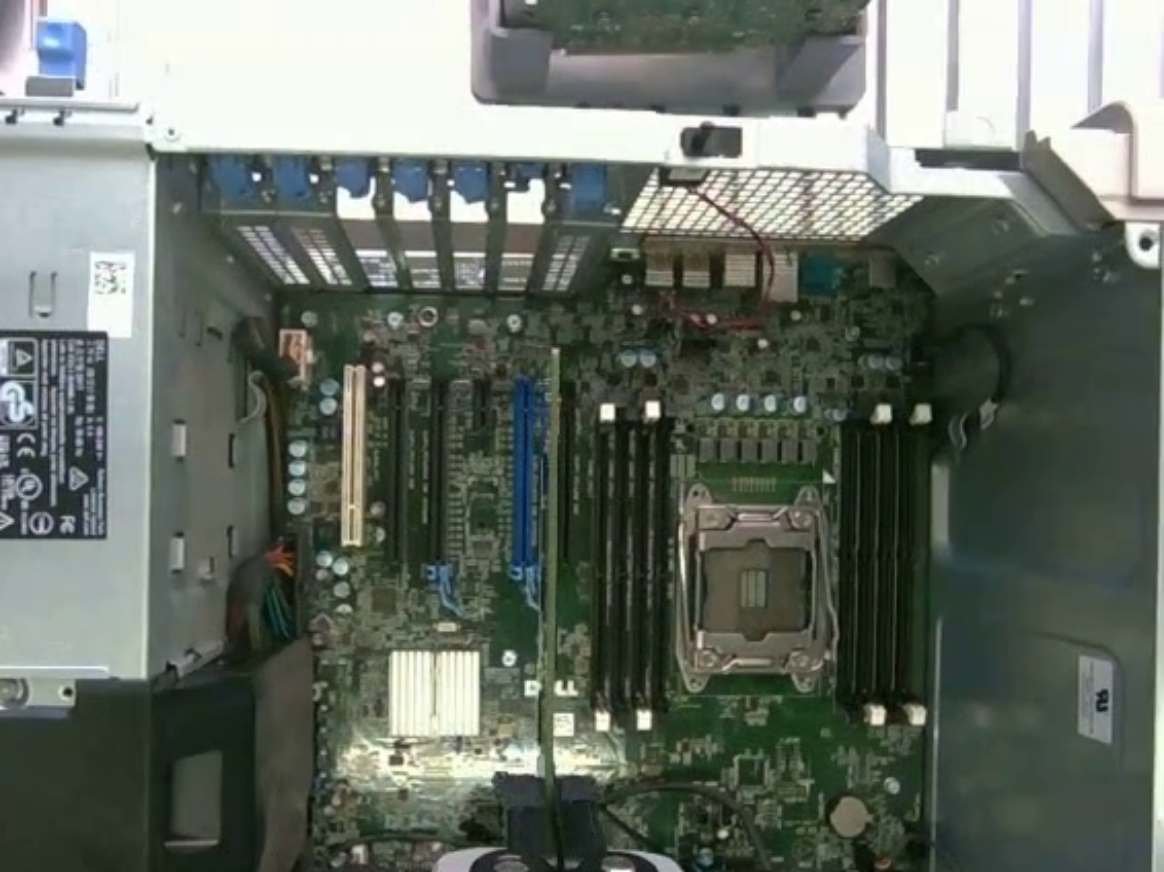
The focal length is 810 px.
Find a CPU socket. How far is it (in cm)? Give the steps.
Pixel: (751, 562)
Endpoints: (755, 504), (755, 673)
Size in pixels = 673 - 504 = 169 px
True size: about 8.4 cm
Depth = focal length * true size / size in pixels = 810 * 8.4 / 169 = 40.3 cm
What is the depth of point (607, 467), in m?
0.400
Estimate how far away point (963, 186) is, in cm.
27.2
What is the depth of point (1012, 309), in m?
0.348
